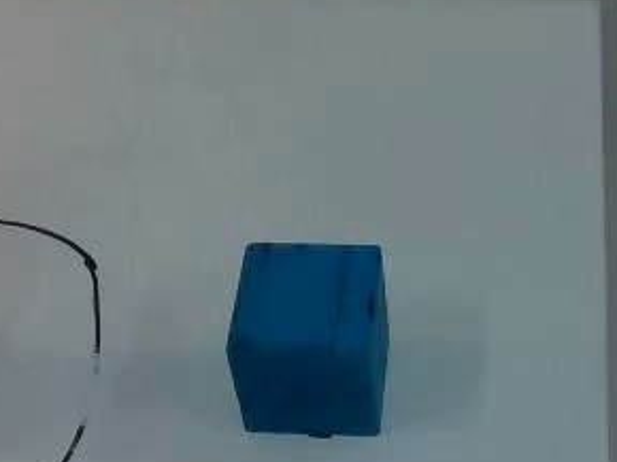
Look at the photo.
Quick check: how far is the blue cube at (311, 339) from the point at (241, 333) in cm? Use a full sentence. Answer: The direct distance between the blue cube at (311, 339) and the point at (241, 333) works out to 2.4 centimetres.
camera to the blue cube at (311, 339) distance pls
(Unit: cm) Use a full sentence. Answer: From where the picture was taken, the blue cube at (311, 339) is about 43.1 centimetres away.
The point at (526, 333) is how far from the camera in cm? Tell me briefly. Answer: The point at (526, 333) sits 49.0 centimetres from the camera.
